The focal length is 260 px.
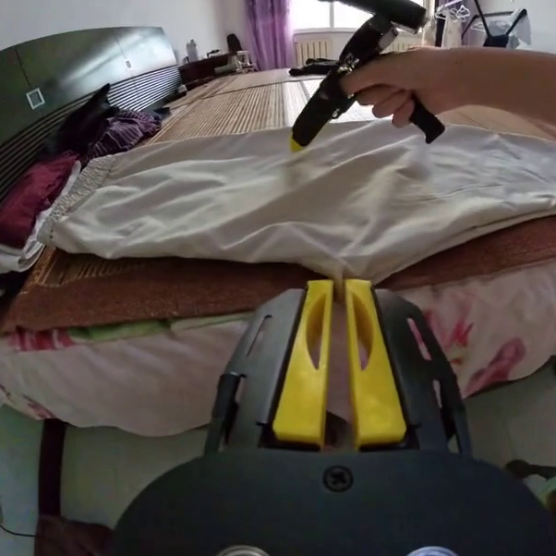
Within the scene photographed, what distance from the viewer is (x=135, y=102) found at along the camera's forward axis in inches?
69.50

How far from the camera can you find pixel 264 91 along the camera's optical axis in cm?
121.2

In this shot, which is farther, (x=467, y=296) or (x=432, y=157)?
(x=432, y=157)

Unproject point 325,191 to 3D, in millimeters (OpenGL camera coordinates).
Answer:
(67, 128, -366)

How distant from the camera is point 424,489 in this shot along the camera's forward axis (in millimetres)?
38

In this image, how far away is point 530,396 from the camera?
2.383 ft

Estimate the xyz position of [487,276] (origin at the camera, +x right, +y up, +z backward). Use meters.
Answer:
(0.267, 0.003, -0.263)

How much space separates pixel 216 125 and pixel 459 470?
1072 mm

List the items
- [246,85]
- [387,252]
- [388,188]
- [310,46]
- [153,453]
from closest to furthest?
[387,252] < [388,188] < [153,453] < [246,85] < [310,46]

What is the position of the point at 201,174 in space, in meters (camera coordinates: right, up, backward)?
(-0.158, 0.203, -0.494)

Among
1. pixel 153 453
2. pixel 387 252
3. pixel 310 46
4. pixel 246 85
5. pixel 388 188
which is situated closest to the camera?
pixel 387 252

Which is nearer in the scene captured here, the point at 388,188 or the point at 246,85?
the point at 388,188

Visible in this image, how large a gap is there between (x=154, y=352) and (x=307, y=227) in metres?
0.255

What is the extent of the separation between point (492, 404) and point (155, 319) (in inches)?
49.34

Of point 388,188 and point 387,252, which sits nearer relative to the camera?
point 387,252

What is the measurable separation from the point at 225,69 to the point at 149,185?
3269mm

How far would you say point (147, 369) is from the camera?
33.3 centimetres

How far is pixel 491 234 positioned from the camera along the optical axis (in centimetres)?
29.3

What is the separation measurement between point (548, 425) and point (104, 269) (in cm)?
161.7

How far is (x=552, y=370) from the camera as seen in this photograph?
0.749 metres

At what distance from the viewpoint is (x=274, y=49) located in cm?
390.8

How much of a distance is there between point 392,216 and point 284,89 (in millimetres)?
1296

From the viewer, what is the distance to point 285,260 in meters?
0.315
